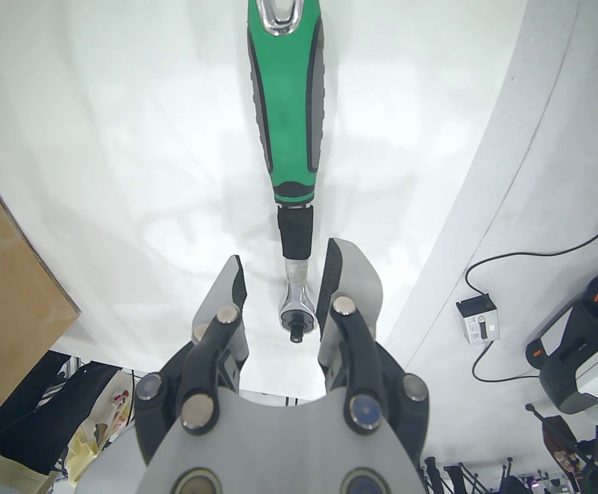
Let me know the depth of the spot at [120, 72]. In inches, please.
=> about 4.2 inches
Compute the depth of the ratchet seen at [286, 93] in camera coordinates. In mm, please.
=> about 82 millimeters
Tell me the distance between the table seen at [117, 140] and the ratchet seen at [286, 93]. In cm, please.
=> about 11.1 centimeters
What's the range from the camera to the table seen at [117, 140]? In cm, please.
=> about 12.8 centimeters
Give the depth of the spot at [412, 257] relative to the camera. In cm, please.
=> about 14.9 centimeters
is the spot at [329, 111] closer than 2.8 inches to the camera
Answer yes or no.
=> no
